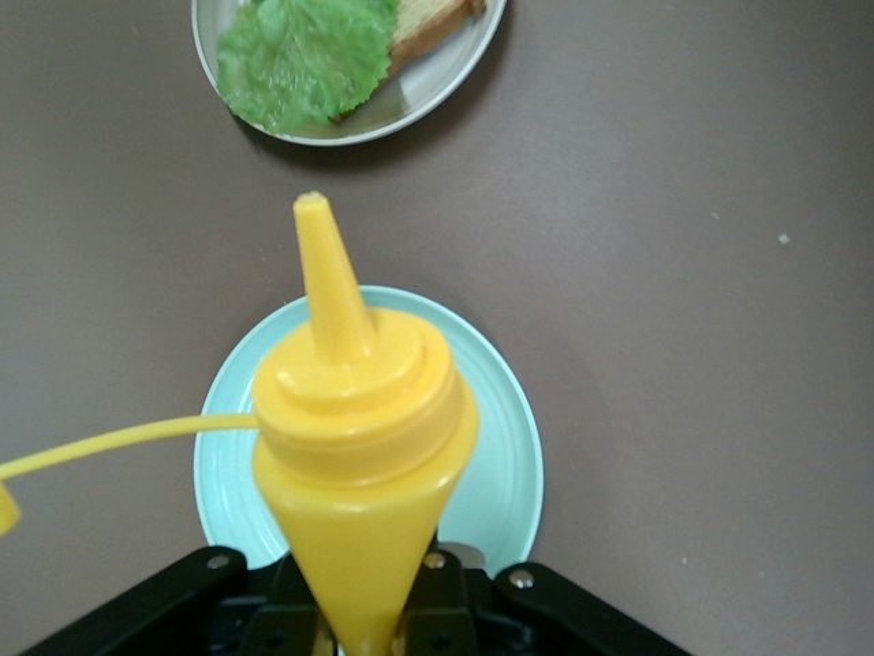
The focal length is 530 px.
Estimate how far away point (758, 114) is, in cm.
28.1
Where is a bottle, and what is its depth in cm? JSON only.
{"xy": [361, 451], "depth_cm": 8.3}
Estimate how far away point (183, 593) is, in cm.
9.9
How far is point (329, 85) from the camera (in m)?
0.295
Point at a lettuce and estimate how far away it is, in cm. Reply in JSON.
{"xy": [306, 56], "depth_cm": 29.6}
